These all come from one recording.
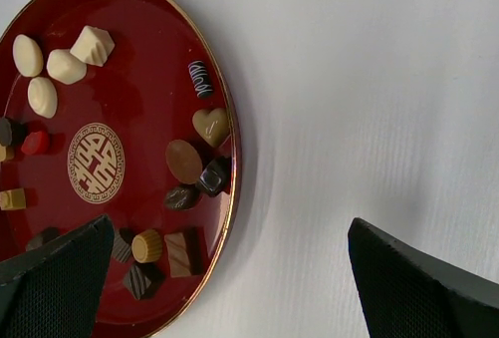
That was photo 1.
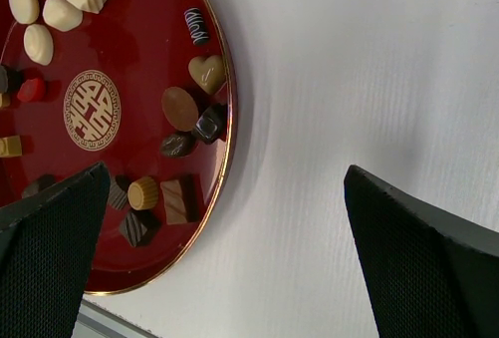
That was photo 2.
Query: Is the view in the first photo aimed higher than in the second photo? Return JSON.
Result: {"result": "yes"}
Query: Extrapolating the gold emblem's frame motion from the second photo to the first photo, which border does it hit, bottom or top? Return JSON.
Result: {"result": "bottom"}
